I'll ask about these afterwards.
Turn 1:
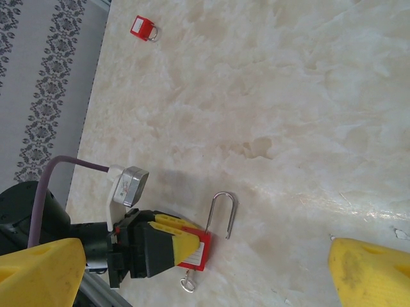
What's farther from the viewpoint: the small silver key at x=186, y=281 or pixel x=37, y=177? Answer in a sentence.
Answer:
It's pixel x=37, y=177.
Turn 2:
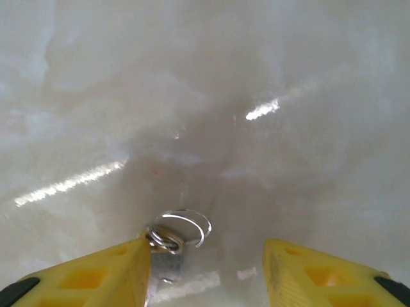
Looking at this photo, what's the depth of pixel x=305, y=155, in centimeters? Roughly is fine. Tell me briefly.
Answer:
Roughly 9 centimetres from the viewpoint.
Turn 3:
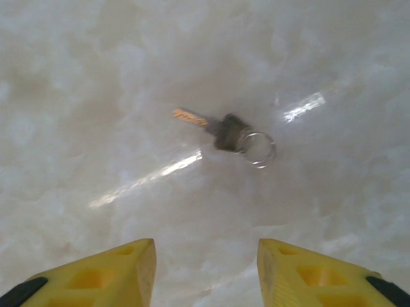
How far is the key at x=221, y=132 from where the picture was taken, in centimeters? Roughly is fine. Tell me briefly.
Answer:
Maybe 16 centimetres.
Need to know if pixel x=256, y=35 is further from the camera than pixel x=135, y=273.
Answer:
yes
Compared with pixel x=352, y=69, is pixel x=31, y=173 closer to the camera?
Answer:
no
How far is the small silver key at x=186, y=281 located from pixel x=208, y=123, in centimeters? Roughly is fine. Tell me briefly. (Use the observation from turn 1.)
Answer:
About 22 centimetres.
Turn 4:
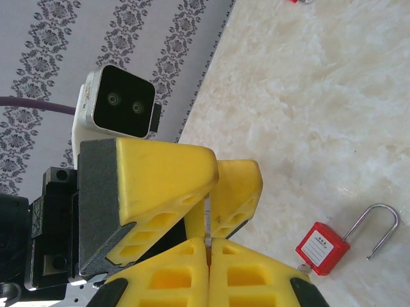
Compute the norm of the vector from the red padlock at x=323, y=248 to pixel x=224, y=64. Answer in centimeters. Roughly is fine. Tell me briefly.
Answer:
About 45 centimetres apart.
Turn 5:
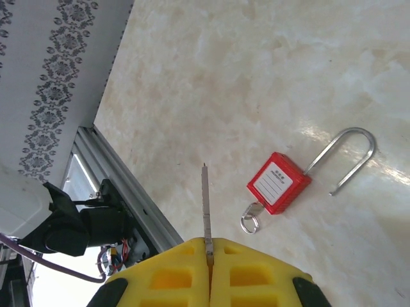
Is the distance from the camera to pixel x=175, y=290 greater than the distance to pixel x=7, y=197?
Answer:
no
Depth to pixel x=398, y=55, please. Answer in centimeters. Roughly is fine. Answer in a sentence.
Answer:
It's 19 centimetres away.
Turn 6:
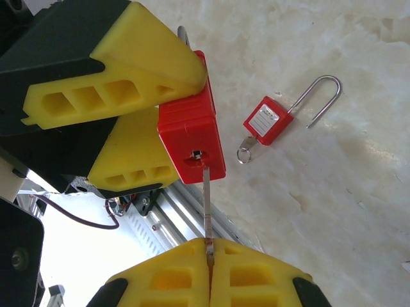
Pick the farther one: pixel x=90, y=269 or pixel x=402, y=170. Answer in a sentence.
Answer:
Pixel x=90, y=269 is further away.
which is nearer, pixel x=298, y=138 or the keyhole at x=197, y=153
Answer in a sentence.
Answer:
The keyhole at x=197, y=153 is closer to the camera.
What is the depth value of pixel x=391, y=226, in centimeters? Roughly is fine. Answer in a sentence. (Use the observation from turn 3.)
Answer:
It's roughly 16 centimetres from the lens.
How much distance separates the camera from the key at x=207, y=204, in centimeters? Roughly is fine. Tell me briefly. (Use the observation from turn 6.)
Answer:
Around 9 centimetres.
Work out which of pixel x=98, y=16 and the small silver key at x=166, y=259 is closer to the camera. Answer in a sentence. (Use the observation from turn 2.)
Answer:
Pixel x=98, y=16 is in front.
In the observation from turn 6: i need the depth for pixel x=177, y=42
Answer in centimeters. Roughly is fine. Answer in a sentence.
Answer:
It's 10 centimetres away.
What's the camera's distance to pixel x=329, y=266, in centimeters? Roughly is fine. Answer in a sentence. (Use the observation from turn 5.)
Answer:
It's roughly 21 centimetres from the lens.
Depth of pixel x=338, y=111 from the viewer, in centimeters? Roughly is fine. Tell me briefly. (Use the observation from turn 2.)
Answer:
Somewhere near 9 centimetres.
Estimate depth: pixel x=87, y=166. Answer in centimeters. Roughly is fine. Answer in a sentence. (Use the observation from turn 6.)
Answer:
The camera is 13 centimetres from pixel x=87, y=166.
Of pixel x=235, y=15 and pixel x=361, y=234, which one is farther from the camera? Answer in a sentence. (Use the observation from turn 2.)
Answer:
My answer is pixel x=361, y=234.
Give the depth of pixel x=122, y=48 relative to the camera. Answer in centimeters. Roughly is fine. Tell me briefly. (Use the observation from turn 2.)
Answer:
8 centimetres, roughly.
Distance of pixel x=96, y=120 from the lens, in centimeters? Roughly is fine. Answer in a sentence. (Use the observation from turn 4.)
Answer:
The depth is 16 centimetres.
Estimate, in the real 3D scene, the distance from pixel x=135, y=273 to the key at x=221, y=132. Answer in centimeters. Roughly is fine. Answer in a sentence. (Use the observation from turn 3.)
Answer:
They're about 11 centimetres apart.
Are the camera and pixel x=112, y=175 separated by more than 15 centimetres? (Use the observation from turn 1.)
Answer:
yes
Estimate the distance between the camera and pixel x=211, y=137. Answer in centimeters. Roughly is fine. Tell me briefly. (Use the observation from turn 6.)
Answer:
9 centimetres.
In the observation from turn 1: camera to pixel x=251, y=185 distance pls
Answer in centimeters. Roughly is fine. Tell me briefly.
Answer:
Close to 30 centimetres.
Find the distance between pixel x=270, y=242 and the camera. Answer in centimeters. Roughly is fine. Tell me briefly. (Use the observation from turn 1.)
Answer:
Close to 28 centimetres.
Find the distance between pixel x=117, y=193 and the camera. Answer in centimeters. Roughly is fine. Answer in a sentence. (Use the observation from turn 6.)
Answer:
The camera is 14 centimetres from pixel x=117, y=193.
